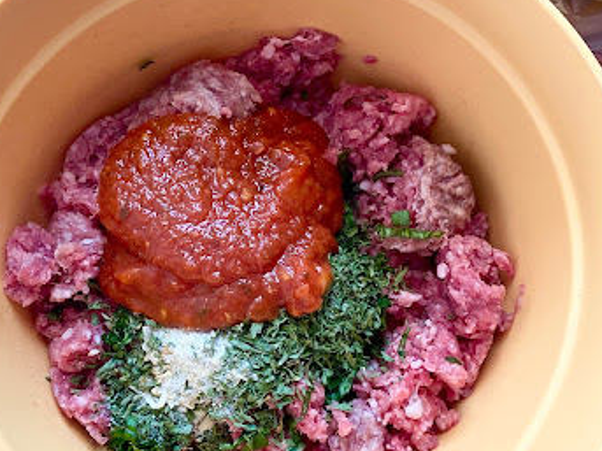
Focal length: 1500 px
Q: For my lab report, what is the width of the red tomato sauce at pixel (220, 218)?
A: 0.080 m
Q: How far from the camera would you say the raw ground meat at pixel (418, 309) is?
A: 0.509 m
